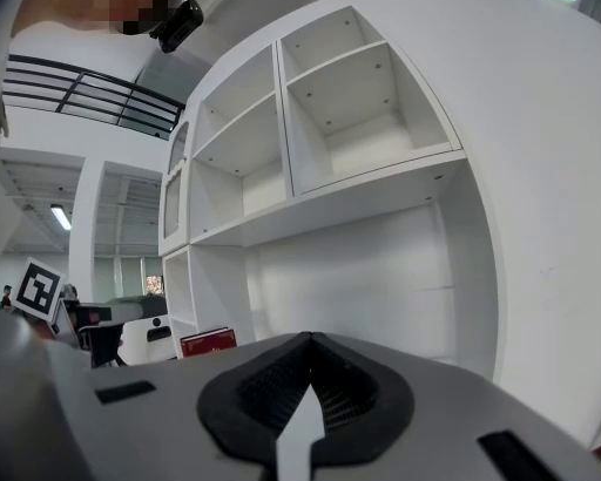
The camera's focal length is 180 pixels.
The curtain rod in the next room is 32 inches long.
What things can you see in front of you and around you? White shelving unit, red book, black-and-white marker, black railing, ceiling light
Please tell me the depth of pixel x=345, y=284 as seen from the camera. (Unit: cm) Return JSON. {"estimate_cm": 54.0}
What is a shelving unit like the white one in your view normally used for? It is used for storing and displaying things such as books.
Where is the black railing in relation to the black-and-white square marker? The black railing is above the black-and-white square marker.
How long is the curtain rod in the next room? 32 inches
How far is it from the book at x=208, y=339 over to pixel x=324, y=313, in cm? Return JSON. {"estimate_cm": 37.5}
